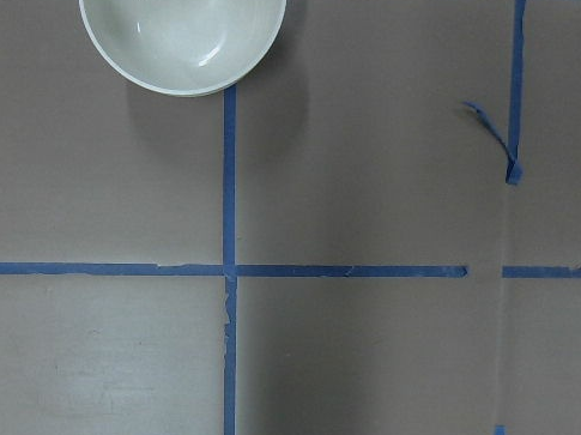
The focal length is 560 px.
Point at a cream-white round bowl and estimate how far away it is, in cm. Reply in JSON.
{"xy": [176, 42], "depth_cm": 46.5}
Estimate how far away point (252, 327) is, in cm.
48.9
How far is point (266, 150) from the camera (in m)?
0.479
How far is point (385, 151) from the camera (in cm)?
47.9
